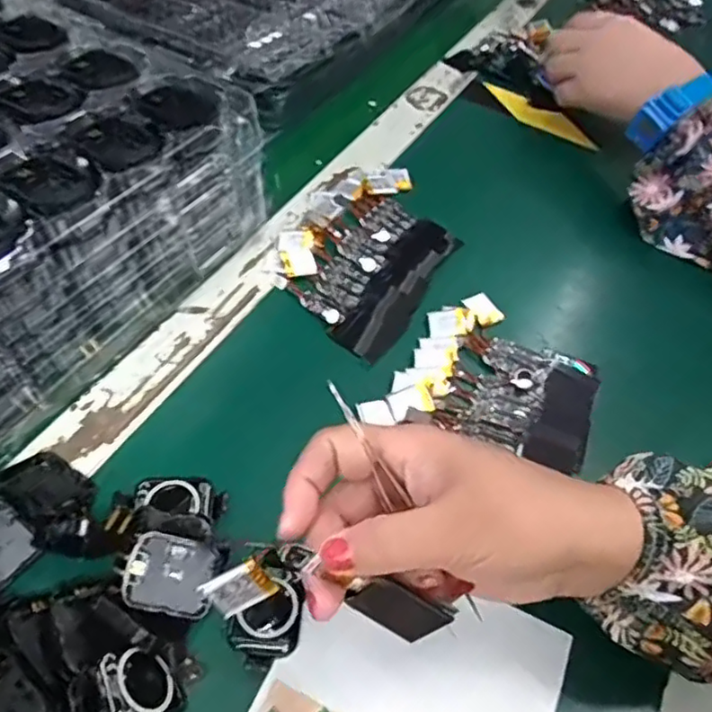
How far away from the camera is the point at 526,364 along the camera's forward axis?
0.397 meters

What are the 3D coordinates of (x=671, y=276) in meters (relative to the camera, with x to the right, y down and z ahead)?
(0.248, -0.063, 0.496)

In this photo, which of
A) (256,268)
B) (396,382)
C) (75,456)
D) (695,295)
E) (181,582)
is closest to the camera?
(181,582)

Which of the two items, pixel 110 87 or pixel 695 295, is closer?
pixel 110 87

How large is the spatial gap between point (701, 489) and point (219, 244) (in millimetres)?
311

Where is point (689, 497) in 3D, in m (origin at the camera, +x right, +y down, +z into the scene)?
(0.135, 0.057, 0.256)

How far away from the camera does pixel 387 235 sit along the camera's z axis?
45.6cm

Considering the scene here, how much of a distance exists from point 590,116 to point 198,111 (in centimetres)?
34.6

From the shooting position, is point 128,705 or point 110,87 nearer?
point 128,705

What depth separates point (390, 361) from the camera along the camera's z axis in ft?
1.292

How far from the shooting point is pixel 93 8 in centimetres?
55.3

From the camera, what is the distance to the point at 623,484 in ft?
0.867

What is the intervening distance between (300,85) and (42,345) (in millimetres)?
310

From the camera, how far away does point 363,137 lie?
0.546 metres

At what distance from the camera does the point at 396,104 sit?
579 mm

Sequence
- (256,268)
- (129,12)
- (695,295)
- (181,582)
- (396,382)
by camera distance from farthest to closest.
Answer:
(129,12) → (695,295) → (256,268) → (396,382) → (181,582)

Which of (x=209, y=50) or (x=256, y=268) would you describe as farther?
(x=209, y=50)

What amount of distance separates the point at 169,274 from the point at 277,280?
7.2cm

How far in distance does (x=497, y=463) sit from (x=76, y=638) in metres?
0.203

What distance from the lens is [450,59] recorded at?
2.159 feet

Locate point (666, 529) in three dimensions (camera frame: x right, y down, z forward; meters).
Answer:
(0.121, 0.068, 0.247)

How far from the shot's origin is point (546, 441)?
1.198 ft

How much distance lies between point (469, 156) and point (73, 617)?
509 millimetres
